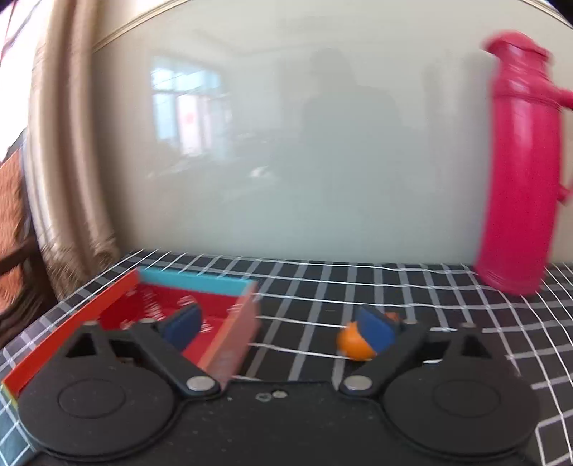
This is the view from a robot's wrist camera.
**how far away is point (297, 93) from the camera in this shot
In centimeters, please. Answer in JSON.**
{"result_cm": 37.9}

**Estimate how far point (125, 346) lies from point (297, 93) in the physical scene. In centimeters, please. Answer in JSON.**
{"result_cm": 41.8}

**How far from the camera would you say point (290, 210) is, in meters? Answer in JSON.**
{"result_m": 0.453}

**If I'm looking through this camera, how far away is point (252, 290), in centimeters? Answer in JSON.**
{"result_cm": 26.7}

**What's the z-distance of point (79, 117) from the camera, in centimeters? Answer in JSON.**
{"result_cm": 41.5}

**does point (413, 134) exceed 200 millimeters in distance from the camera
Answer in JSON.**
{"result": true}

